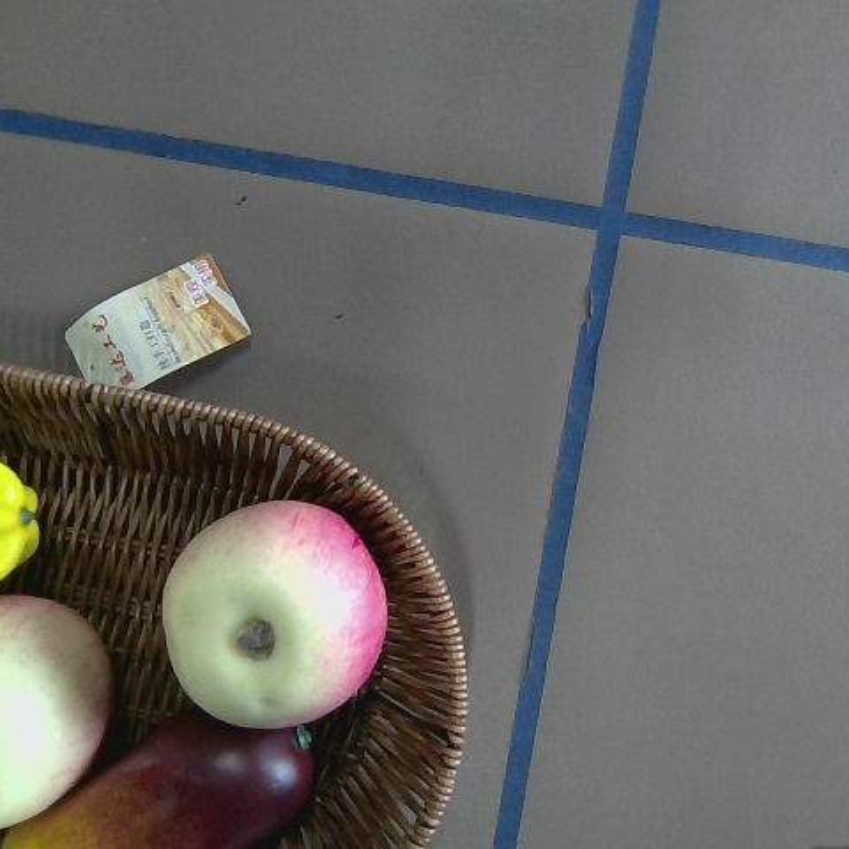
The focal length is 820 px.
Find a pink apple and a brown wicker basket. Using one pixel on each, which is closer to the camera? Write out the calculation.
Pink apple: pixel (275, 600), depth ≈ 27.4 cm
Brown wicker basket: pixel (130, 469), depth ≈ 34.0 cm
Compare the depths: 27.4 < 34.0
Closer to the camera: pink apple
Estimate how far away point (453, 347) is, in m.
0.35
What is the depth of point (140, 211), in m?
0.35
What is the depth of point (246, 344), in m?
0.35
